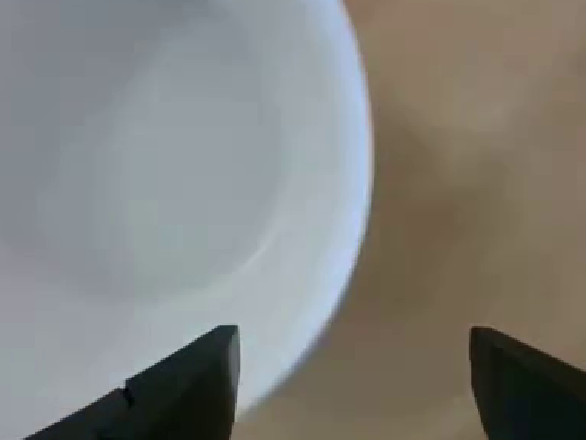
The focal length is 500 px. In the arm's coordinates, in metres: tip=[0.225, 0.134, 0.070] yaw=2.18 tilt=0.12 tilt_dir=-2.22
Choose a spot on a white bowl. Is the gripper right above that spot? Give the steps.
White bowl: at (93, 137)
Where the gripper would land: (346, 259)
Offset right in the picture: about -0.091 m
Offset up in the picture: about 0.045 m
Picture right, in the arm's axes = (cos(yaw), sin(yaw)) = (cos(2.18), sin(2.18)) = (-0.572, 0.820)
Picture up, in the arm's axes = (-sin(yaw), cos(yaw)) = (-0.820, -0.572)
Move = offset right * picture right + offset up * picture up = -0.091 * (-0.572, 0.820) + 0.045 * (-0.820, -0.572) = (0.015, -0.100) m
Target = tip + move = (0.225, 0.134) + (0.015, -0.100) = (0.240, 0.034) m
Distance to move = sqrt(0.015^2 + (-0.100)^2) = 0.101 m
Lined up (within 0.02 m)? 0.101 >= 0.02, so no
